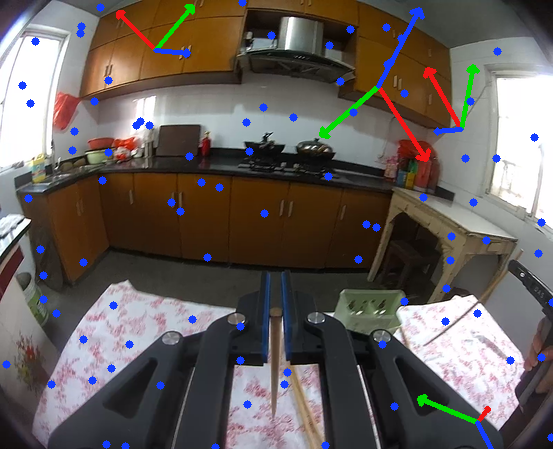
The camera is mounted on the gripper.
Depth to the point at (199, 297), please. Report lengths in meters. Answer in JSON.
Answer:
{"answer_m": 1.26}
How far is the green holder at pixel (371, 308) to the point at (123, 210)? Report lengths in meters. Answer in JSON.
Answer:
{"answer_m": 1.71}
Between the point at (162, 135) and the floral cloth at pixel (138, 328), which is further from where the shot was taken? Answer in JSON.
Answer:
{"answer": "point at (162, 135)"}
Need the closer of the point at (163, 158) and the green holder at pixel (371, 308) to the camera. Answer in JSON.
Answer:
{"answer": "green holder at pixel (371, 308)"}
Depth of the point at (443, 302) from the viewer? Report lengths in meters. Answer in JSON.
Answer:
{"answer_m": 0.50}
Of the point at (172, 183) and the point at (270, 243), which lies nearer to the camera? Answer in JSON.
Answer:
{"answer": "point at (172, 183)"}
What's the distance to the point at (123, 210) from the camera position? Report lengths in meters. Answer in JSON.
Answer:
{"answer_m": 1.34}
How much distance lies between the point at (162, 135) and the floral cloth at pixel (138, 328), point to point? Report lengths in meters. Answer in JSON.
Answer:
{"answer_m": 1.78}
